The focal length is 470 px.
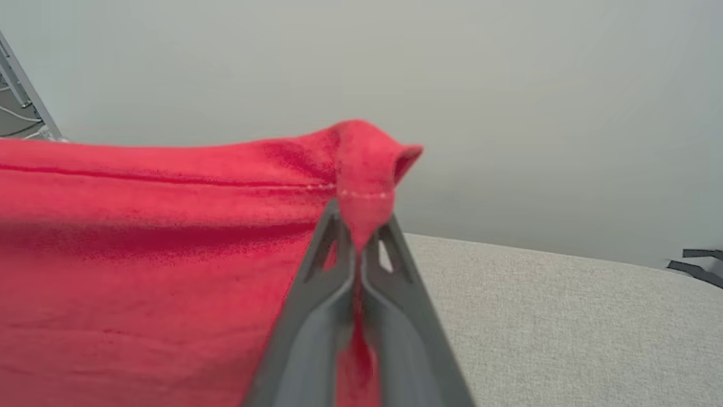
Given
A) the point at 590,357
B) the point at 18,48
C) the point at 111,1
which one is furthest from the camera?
the point at 18,48

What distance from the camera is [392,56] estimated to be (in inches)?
22.77

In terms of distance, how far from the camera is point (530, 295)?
0.47 meters

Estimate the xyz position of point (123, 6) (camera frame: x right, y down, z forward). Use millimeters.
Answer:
(-334, -277, 621)

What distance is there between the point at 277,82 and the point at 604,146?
1.452ft

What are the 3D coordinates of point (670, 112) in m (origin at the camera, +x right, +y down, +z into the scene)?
(0.361, -0.106, 0.548)

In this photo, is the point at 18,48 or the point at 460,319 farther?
the point at 18,48

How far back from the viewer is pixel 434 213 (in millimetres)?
773

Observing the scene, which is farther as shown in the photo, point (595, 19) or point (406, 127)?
point (406, 127)

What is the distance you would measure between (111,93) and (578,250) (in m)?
0.80

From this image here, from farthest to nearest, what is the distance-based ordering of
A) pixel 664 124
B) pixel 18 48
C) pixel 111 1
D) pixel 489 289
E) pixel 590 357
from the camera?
pixel 18 48, pixel 111 1, pixel 664 124, pixel 489 289, pixel 590 357

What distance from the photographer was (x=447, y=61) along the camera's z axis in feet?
1.86

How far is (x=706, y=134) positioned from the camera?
1.831ft

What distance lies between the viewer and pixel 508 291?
1.567ft

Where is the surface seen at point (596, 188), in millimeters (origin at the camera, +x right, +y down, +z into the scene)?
(322, -22, 655)

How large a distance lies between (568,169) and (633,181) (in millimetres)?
84

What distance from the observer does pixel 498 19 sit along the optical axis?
513 millimetres

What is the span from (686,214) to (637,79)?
9.40 inches

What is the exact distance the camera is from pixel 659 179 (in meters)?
0.62

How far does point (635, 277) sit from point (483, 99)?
0.859 ft

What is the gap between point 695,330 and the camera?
449mm

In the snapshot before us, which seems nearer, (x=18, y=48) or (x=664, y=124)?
(x=664, y=124)

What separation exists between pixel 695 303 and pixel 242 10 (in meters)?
0.60
